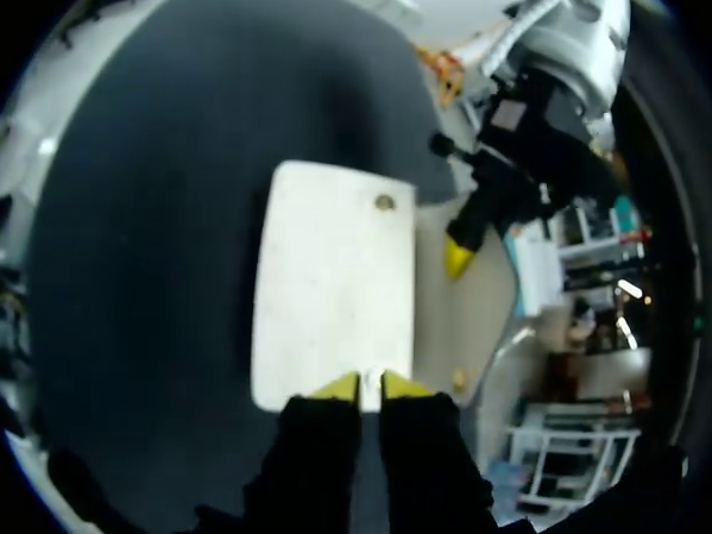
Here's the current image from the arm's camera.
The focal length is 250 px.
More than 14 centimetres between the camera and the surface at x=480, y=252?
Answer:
yes
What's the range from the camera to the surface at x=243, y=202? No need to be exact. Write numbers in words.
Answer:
twenty-three centimetres
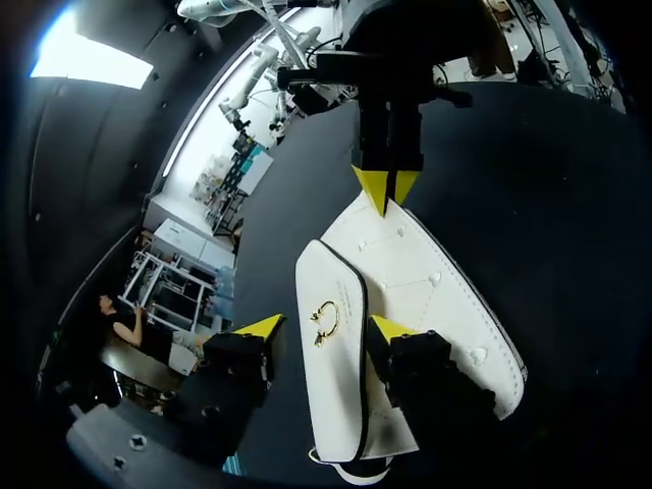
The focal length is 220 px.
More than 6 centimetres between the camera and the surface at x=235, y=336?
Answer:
yes
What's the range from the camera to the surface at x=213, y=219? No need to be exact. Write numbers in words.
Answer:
four hundred ninety-eight centimetres
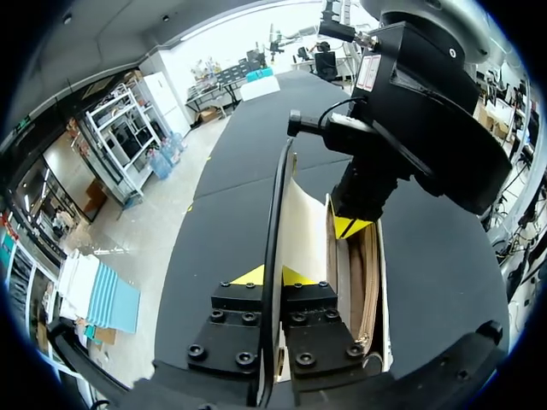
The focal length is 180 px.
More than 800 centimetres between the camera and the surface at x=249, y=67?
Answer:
no
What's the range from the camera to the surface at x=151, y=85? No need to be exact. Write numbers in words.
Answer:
two hundred ninety centimetres
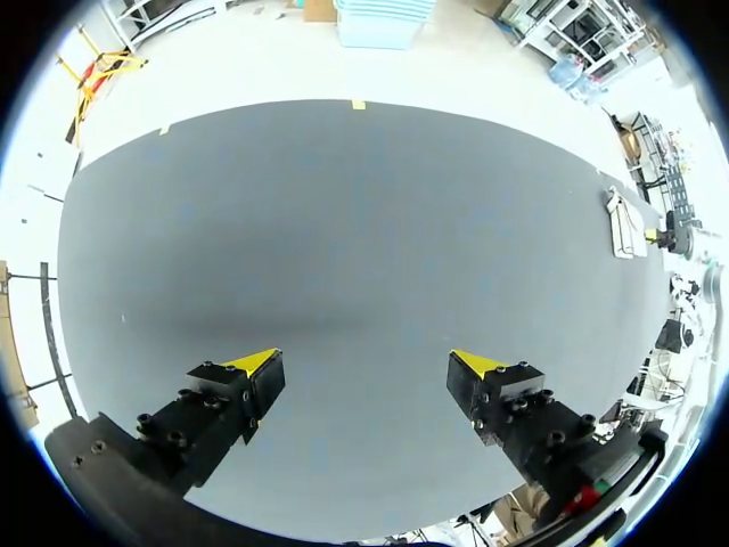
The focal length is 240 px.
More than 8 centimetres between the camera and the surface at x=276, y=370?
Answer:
yes
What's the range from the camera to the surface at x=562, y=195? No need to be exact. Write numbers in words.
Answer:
thirty centimetres
